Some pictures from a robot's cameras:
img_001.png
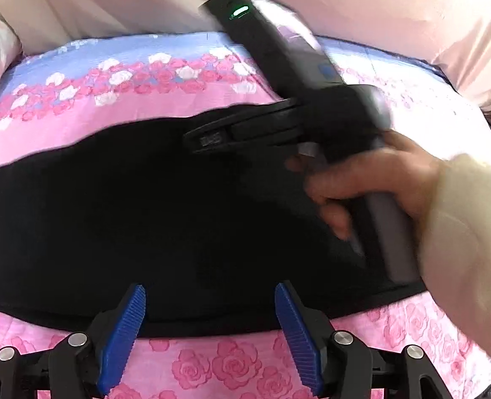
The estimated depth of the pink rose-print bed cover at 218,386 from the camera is 15.9 centimetres.
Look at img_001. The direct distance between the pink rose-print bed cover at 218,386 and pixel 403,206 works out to 17.5 centimetres.
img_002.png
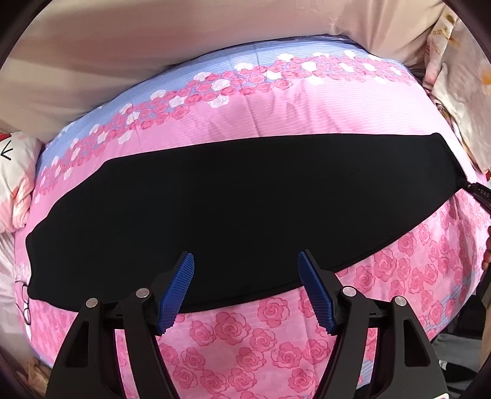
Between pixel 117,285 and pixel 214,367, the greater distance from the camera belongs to pixel 117,285.
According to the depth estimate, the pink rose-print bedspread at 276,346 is 15.8 centimetres from the camera.
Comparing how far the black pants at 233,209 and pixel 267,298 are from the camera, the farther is the black pants at 233,209.
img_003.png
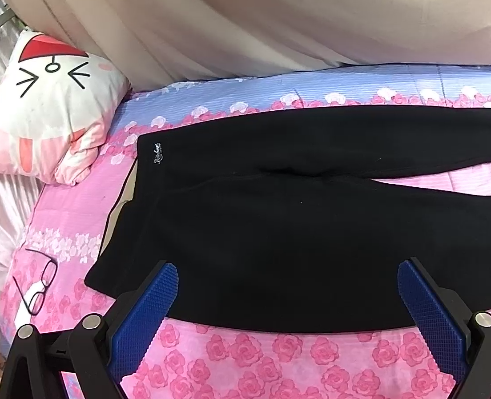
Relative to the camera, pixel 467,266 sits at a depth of 24.4 centimetres.
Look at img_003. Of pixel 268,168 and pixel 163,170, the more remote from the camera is pixel 163,170.
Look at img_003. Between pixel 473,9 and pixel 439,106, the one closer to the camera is pixel 473,9.
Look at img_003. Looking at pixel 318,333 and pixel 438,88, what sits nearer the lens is pixel 318,333.
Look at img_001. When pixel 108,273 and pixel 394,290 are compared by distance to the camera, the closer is pixel 108,273.
